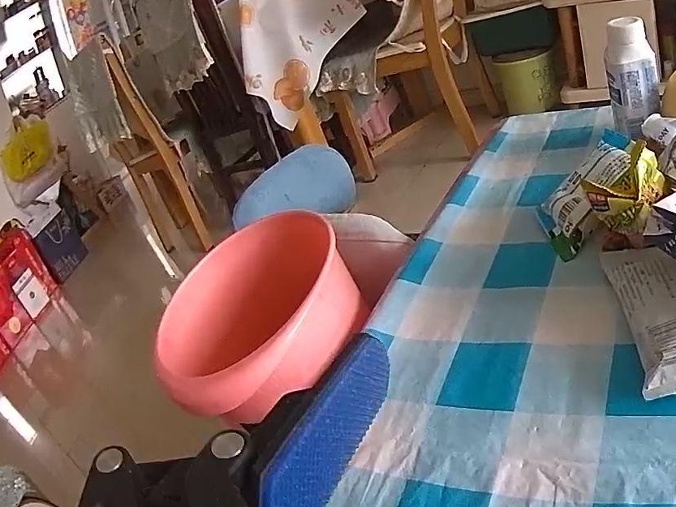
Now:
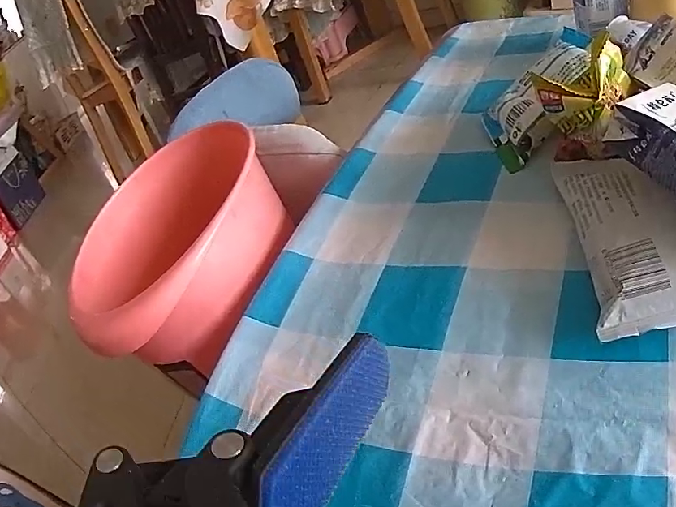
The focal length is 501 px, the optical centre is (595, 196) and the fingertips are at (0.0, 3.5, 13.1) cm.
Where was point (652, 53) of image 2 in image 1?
out of view
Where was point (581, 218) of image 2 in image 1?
[626, 300]
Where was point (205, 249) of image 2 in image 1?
[297, 328]
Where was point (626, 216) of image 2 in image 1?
[664, 298]
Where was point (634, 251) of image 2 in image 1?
[671, 327]
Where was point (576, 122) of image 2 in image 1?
[620, 218]
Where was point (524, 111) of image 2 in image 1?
[574, 207]
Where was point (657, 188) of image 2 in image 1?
out of view
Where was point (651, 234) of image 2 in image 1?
out of view
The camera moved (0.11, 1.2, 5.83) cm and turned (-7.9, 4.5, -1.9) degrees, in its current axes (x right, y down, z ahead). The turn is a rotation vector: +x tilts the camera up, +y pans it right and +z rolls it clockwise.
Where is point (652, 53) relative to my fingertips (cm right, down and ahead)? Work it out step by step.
In image 1: out of view, so can't triangulate
Estimated depth: about 34.2 cm
Right of the camera: about 4.0 cm
Down from the camera: about -10.0 cm
From the fingertips = (right, down, depth) - fingertips = (4.0, -10.0, 34.2) - (0.0, 3.5, 13.1) = (4.0, -13.5, 21.1) cm
Is that point where the fingertips would close? no
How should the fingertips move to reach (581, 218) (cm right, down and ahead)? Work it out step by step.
In image 1: (626, 300)
Lens distortion: too large to triangulate
Estimated depth: about 28.1 cm
Right of the camera = (x - centre x) * depth / focal length = (581 - 595) * 28.1 / 501 = -0.8 cm
Down from the camera = (y - centre y) * depth / focal length = (218 - 196) * 28.1 / 501 = 1.2 cm
From the fingertips = (right, down, depth) - fingertips = (-0.8, 1.2, 28.1) - (0.0, 3.5, 13.1) = (-0.8, -2.3, 15.0) cm
Is that point where the fingertips would close? no
